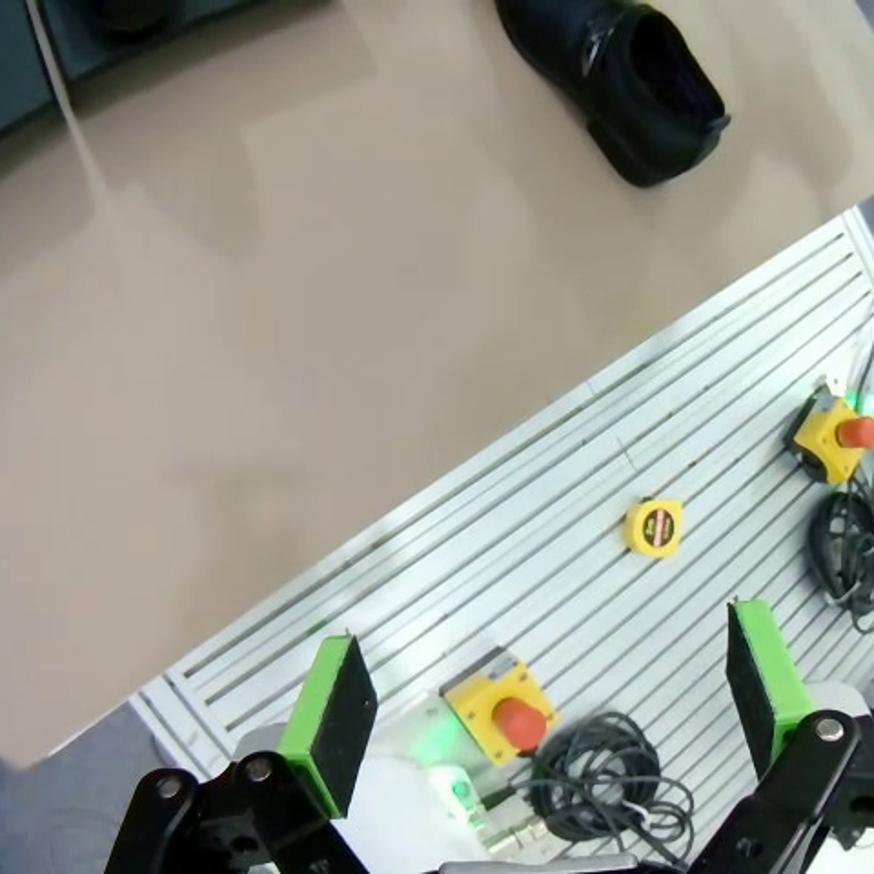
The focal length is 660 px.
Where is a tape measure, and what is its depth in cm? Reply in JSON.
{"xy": [654, 525], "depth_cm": 66.0}
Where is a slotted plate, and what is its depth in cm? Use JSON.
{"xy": [554, 494], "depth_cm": 63.8}
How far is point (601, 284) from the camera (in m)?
0.508
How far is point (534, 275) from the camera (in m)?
0.484
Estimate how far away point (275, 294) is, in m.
0.408
